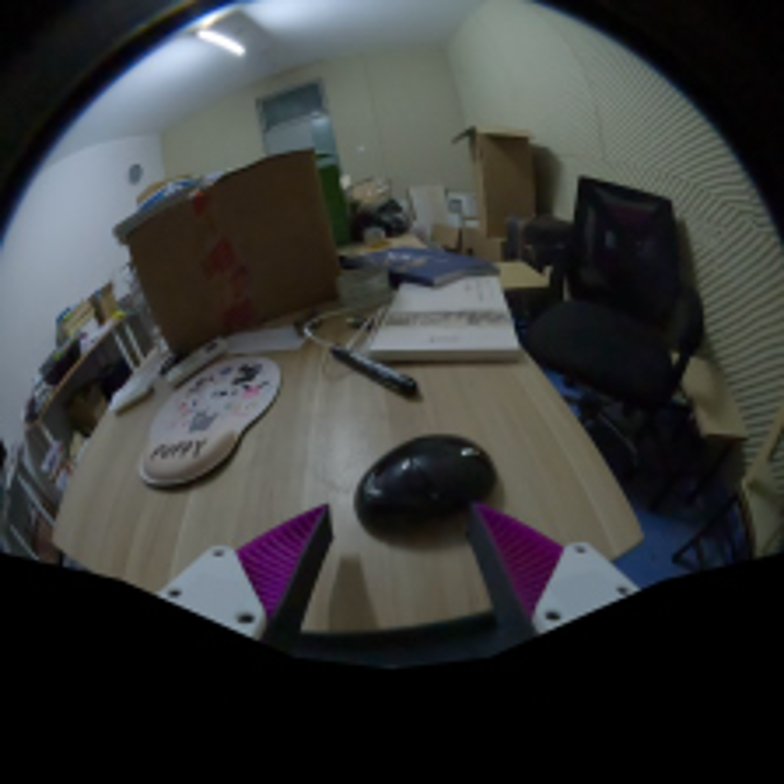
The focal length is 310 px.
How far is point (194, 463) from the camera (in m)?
0.256
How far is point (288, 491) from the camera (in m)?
0.242
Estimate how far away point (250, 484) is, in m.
0.253
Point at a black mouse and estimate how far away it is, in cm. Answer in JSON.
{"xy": [428, 477], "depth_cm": 18.8}
